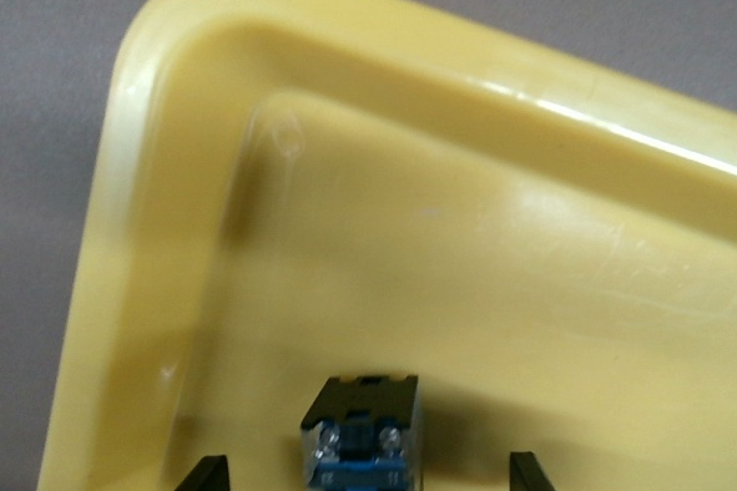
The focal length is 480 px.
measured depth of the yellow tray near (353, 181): 14.3 cm
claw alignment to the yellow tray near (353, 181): Left by 0.4 cm, up by 9.3 cm
